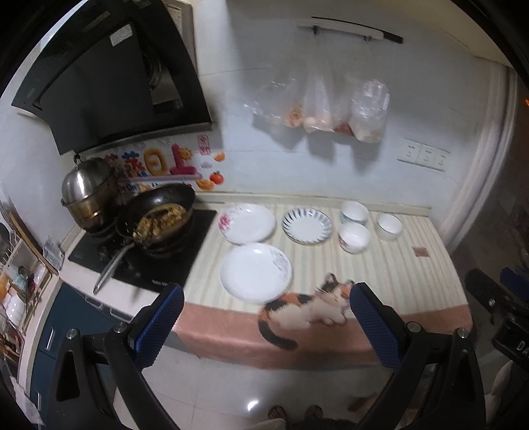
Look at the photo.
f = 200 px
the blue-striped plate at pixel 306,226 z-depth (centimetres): 76.6
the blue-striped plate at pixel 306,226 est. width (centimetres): 19.9
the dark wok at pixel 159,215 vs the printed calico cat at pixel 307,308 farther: dark wok
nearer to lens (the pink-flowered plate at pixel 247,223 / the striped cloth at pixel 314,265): striped cloth
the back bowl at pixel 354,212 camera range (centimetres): 74.1
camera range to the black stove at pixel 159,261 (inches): 25.1
